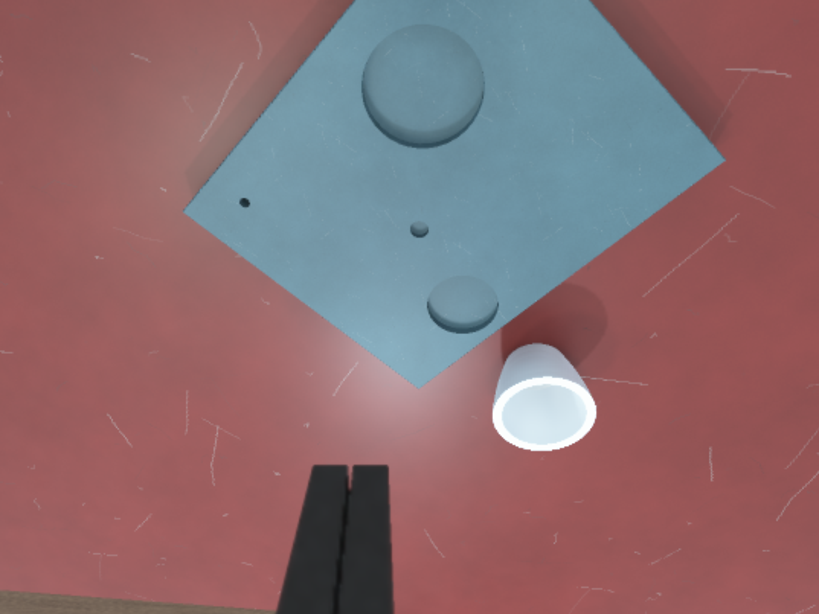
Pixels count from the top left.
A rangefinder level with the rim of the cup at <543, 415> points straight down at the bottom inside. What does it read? Approximately 1.3 inches
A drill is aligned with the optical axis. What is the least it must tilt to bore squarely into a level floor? Approximately 35°
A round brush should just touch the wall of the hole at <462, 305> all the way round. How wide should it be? Approximately 1.3 inches
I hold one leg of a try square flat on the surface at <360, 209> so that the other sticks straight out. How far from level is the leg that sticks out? Approximately 90°
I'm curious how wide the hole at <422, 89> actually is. Approximately 1.9 inches
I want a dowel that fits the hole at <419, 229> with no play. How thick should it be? Approximately 0.3 inches
